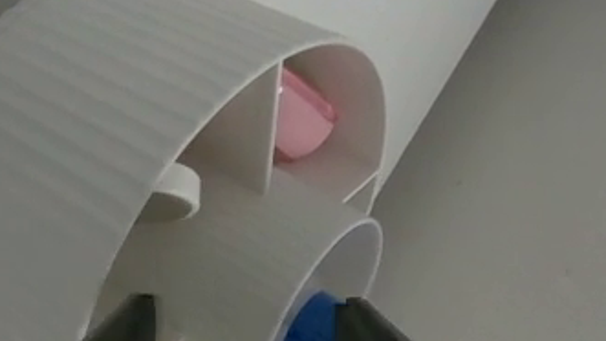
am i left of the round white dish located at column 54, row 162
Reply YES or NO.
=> NO
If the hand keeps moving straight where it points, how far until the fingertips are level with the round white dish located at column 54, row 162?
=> About 1.3 inches, forward only.
